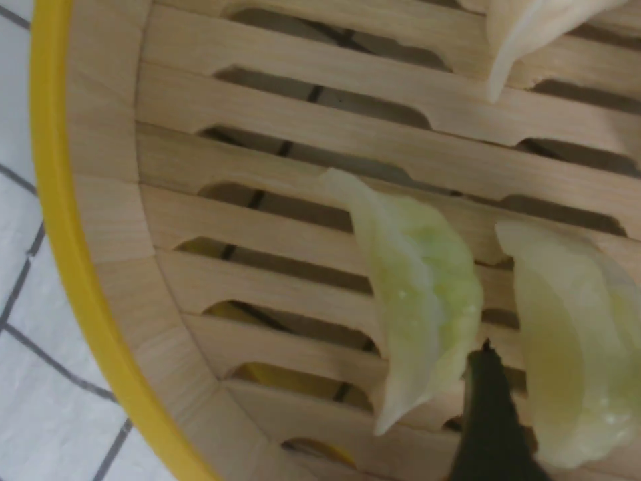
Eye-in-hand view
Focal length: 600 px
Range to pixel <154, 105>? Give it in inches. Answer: 6 inches
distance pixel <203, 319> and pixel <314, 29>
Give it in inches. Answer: 3 inches
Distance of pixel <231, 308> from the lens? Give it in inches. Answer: 6 inches
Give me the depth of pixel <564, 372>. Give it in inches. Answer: 5 inches
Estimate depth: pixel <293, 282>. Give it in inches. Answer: 6 inches
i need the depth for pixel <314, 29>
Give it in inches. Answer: 6 inches
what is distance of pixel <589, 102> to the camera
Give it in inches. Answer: 6 inches
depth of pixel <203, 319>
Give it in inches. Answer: 6 inches
